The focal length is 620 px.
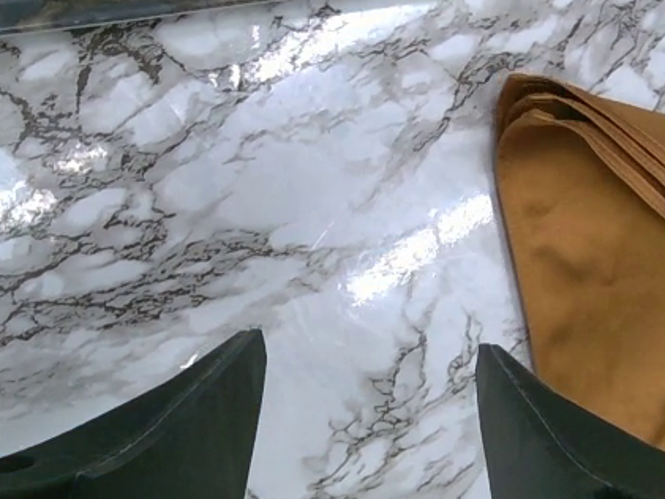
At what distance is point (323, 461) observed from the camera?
0.833 ft

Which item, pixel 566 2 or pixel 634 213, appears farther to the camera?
pixel 634 213

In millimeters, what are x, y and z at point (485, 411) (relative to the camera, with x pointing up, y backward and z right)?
(-34, -124, 32)

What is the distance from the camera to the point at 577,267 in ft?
0.934

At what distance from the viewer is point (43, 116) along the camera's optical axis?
8.36 inches

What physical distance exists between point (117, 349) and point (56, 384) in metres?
0.023

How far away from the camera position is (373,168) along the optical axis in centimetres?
25.0

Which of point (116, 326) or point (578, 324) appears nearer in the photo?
point (116, 326)

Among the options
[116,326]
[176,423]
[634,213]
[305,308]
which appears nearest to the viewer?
[176,423]

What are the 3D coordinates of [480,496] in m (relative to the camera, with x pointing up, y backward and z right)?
(-0.117, -0.281, 0.070)

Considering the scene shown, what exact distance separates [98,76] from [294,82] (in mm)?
67

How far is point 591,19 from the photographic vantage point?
277 mm

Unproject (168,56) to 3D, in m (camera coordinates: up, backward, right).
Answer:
(0.067, -0.223, -0.056)

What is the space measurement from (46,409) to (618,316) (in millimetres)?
254

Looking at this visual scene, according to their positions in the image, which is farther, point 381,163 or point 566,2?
point 566,2

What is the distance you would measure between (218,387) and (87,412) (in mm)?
133

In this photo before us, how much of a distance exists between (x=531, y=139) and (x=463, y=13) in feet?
0.198

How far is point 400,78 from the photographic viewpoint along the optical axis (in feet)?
0.821

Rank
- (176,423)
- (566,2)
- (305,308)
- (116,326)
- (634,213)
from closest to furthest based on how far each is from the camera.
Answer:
1. (176,423)
2. (116,326)
3. (305,308)
4. (566,2)
5. (634,213)

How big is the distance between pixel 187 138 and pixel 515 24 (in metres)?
0.148

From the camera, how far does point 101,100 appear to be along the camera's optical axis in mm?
217

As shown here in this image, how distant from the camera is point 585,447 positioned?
0.258ft

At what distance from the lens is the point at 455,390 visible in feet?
0.890
